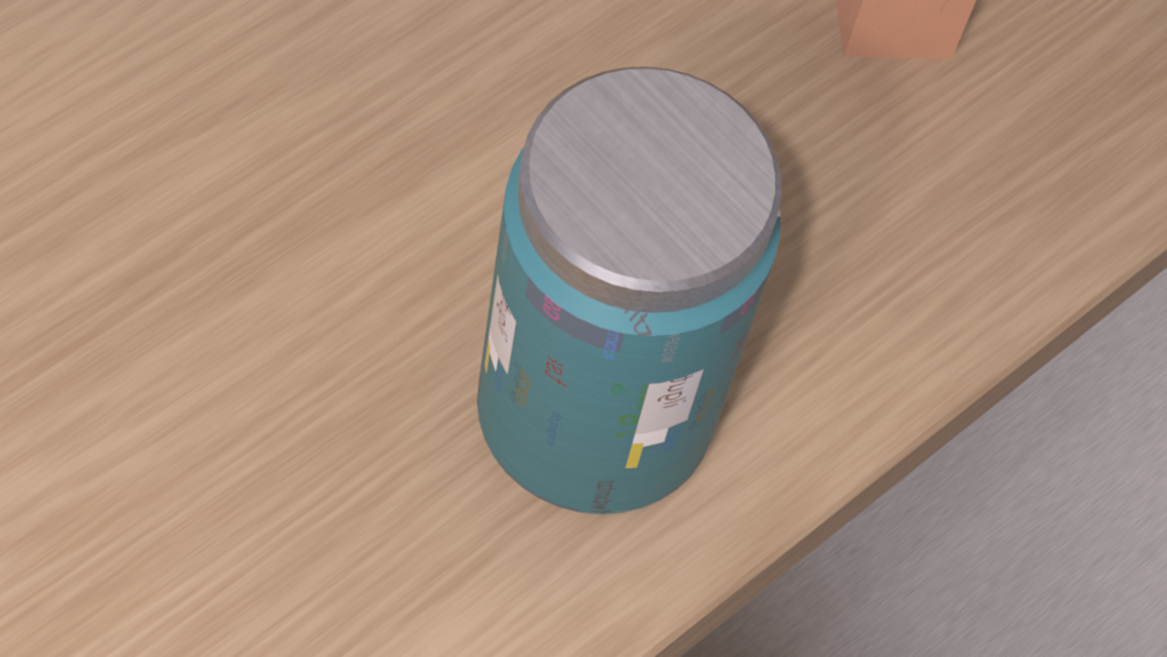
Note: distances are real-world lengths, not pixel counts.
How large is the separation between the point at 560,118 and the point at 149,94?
0.677 ft

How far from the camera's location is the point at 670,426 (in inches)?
25.82

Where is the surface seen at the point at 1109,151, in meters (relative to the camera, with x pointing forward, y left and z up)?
(0.789, -0.175, 0.059)

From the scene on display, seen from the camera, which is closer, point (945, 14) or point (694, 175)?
point (694, 175)

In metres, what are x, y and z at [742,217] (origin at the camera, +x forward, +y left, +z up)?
(0.597, -0.040, 0.028)

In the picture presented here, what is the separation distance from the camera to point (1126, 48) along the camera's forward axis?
810 millimetres

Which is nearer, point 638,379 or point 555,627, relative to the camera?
point 638,379

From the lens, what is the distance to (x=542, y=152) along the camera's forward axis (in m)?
0.60

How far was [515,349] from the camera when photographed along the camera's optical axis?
0.64 meters

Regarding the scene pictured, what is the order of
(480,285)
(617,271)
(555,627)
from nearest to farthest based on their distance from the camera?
(617,271)
(555,627)
(480,285)

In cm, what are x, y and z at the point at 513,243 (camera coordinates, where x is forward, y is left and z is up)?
(60.9, 1.8, 2.2)

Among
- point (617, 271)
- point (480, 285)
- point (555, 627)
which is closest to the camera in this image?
point (617, 271)

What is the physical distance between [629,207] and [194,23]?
0.24 meters

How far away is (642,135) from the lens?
1.987 feet

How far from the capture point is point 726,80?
0.79m

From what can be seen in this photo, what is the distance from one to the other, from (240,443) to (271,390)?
20mm

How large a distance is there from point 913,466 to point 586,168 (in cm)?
20.3

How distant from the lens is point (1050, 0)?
816mm

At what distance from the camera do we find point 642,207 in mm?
596

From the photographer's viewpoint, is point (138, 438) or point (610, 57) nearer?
point (138, 438)

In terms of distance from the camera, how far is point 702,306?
603 mm

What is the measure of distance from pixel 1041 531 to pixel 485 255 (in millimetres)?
920

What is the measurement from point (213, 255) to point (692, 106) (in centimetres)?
19.3
